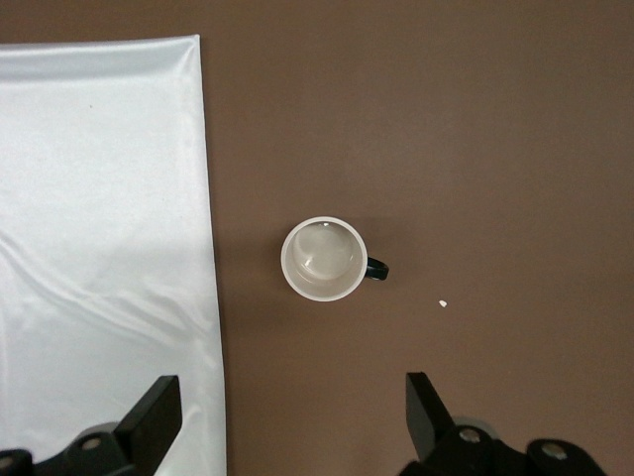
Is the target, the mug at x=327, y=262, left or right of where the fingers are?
right
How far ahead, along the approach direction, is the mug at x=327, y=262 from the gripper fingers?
344 mm
